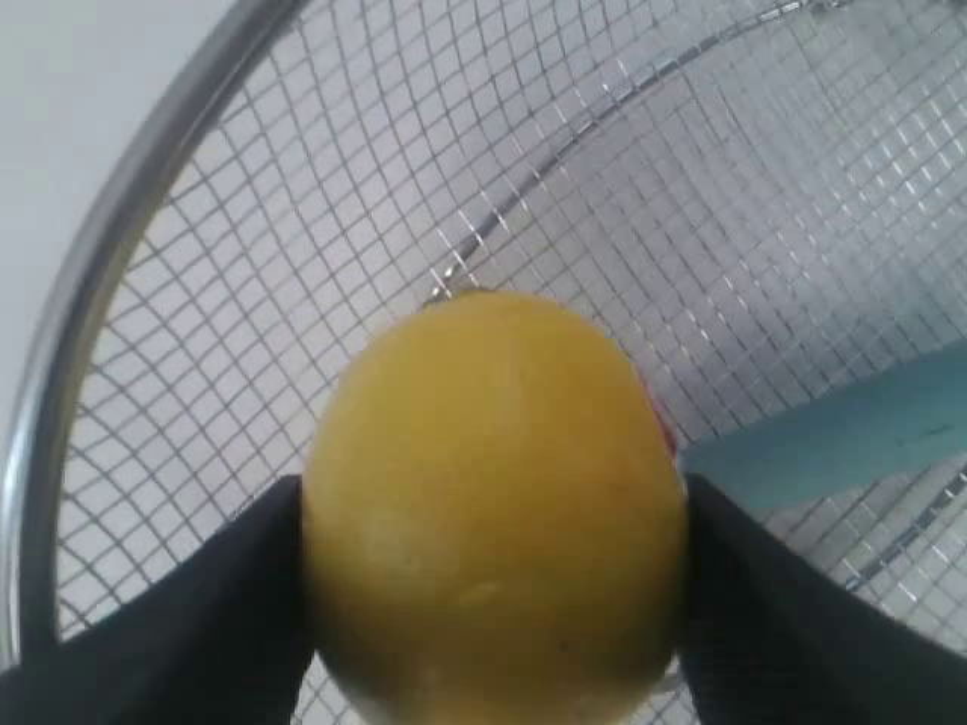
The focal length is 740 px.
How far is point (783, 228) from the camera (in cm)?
18.7
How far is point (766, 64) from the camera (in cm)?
18.9
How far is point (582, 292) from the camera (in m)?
0.172
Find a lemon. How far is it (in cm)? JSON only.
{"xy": [494, 521], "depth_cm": 8.8}
